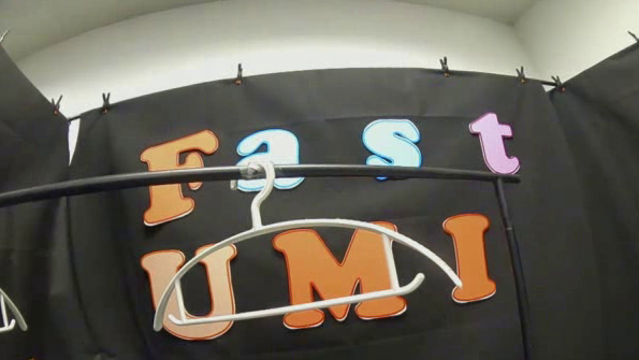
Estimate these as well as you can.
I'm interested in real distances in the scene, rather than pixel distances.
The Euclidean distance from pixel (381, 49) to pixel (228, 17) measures 1.08 metres.
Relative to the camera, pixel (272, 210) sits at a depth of 1.08 metres.
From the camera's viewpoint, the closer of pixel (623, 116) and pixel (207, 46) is pixel (623, 116).
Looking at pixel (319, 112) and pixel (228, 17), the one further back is pixel (228, 17).
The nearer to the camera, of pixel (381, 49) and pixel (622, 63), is pixel (622, 63).
